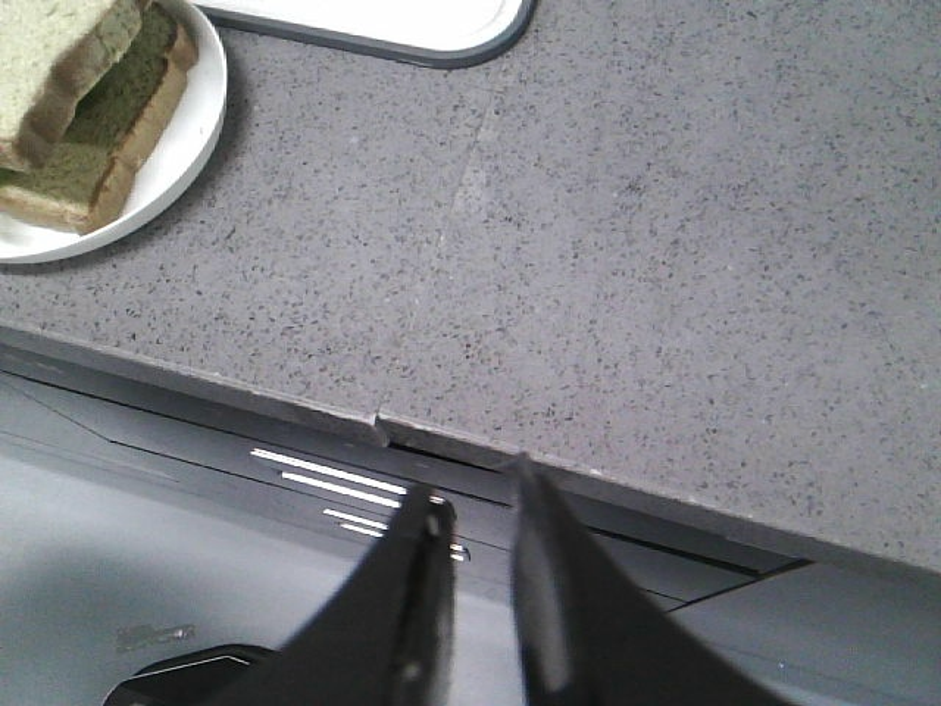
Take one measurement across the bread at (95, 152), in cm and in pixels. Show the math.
Actual size ≈ 12.4 cm
Opposite edges: (32, 222), (193, 47)
Apparent size = √((193 − 32)² + (222 − 47)²) = 238 px
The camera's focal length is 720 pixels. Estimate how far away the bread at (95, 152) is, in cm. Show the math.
Distance = focal length × actual size ÷ apparent size = 720 × 12.4 ÷ 238 = 37.5 cm
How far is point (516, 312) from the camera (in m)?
0.330
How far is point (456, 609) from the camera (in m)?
1.132
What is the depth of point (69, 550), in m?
1.188
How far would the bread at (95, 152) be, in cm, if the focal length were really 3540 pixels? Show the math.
Distance = focal length × actual size ÷ apparent size = 3540 × 12.4 ÷ 238 = 184.4 cm
